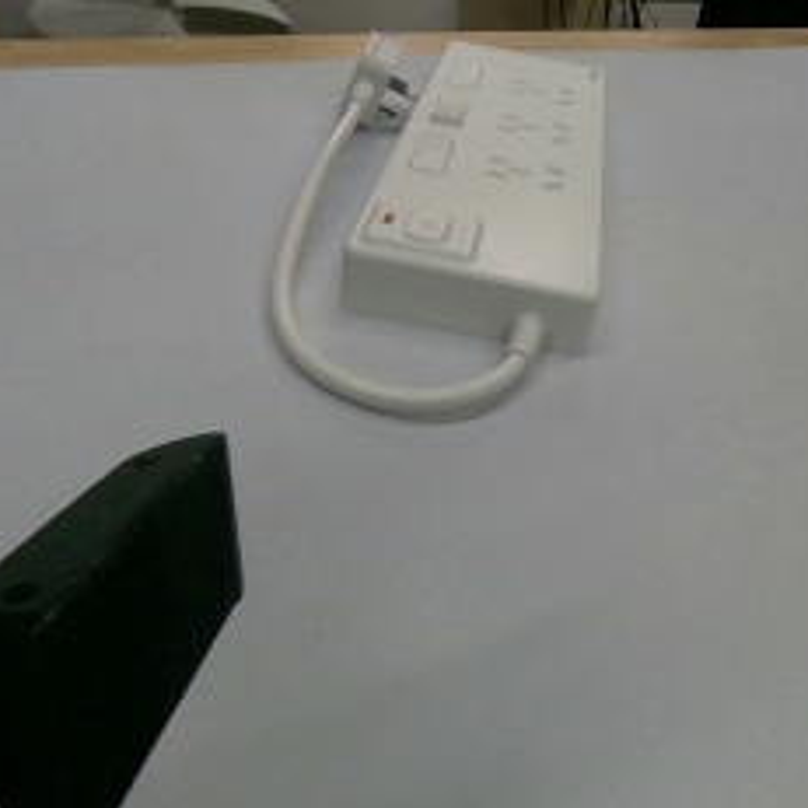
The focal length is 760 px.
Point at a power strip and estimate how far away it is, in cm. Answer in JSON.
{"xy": [473, 239], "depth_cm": 25.6}
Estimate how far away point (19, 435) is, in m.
0.20
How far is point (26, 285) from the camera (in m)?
0.25
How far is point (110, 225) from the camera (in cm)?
27.8
